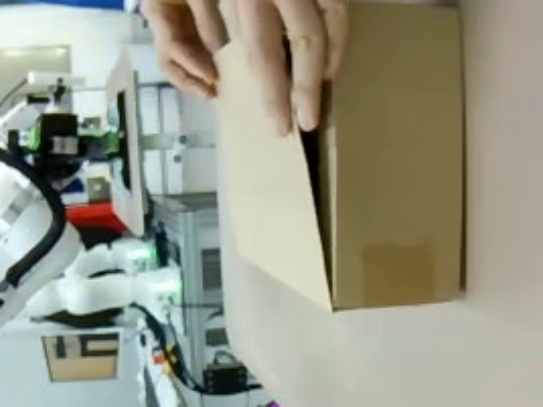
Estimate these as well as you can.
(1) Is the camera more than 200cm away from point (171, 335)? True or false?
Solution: True
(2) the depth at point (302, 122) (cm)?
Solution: ~41.2cm
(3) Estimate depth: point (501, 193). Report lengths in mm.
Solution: ~413mm
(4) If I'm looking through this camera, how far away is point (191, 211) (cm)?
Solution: ~238.8cm
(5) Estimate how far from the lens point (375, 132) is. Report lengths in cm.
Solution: ~43.1cm
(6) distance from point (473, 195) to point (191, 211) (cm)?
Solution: ~198.3cm
